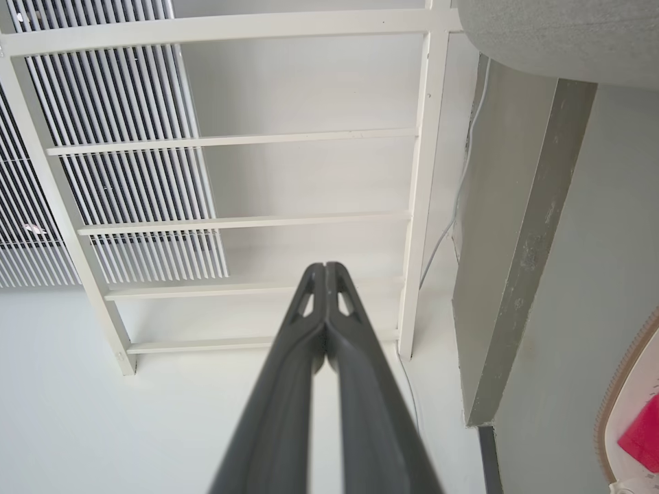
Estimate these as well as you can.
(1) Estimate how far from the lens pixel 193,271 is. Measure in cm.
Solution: Approx. 95.9 cm.
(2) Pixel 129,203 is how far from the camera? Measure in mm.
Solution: Approx. 820 mm.
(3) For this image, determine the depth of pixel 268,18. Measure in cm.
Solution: Approx. 61.4 cm.
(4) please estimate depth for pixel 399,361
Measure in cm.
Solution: Approx. 101.1 cm.
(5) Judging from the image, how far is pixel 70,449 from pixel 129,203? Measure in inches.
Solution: Approx. 30.9 in.
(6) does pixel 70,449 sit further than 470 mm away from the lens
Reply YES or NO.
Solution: YES.
